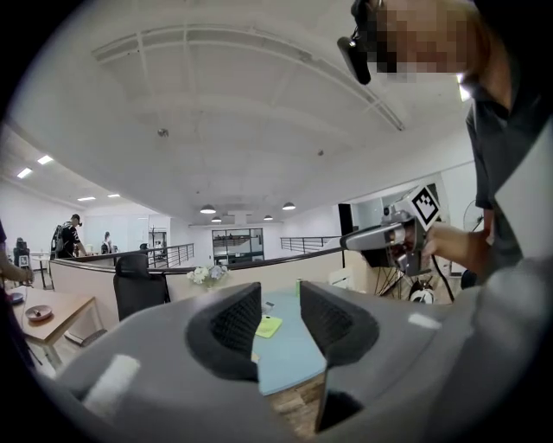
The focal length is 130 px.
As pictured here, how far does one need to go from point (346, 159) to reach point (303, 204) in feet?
8.320

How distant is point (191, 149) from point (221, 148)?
773mm

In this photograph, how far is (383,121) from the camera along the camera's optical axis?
2.191 meters

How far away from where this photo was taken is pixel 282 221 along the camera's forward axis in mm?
8107

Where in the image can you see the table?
(289, 351)

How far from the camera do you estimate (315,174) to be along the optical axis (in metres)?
4.691

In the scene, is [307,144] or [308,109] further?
[307,144]

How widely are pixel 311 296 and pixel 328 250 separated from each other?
1.502 m

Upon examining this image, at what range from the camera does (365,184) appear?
10.255ft

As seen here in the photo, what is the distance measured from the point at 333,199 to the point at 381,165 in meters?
1.790

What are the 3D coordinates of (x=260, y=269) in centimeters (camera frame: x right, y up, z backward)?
(-15.5, -43.7, -107.1)

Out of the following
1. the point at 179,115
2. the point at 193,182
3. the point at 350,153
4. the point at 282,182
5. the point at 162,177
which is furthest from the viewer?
the point at 282,182

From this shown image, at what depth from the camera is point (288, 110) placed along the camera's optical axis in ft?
7.037

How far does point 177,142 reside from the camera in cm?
231.4

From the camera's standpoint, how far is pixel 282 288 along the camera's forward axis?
1.110 meters

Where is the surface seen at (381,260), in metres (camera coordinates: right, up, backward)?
(0.217, -0.088, -0.224)

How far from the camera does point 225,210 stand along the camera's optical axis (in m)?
6.423

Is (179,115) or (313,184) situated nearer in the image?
(179,115)
